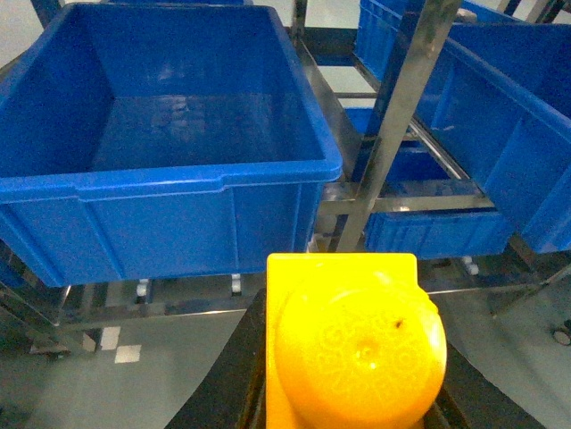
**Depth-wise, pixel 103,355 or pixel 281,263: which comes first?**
pixel 281,263

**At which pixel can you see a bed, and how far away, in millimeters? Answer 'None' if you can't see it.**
None

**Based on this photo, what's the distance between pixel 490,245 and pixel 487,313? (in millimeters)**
~334mm

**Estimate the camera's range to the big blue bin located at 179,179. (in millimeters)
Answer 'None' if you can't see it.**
~312mm

